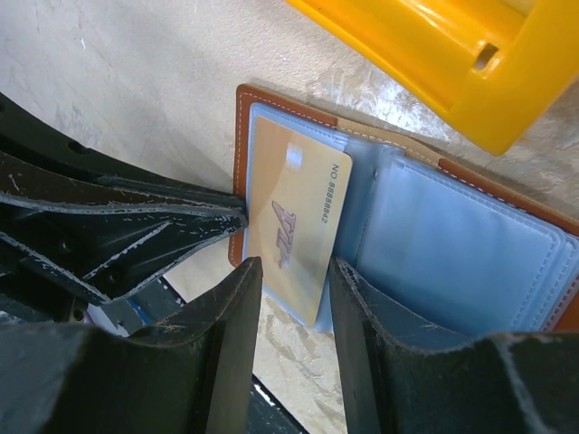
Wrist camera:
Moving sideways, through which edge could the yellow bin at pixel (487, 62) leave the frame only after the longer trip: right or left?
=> left
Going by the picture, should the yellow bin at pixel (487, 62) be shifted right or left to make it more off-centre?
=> right
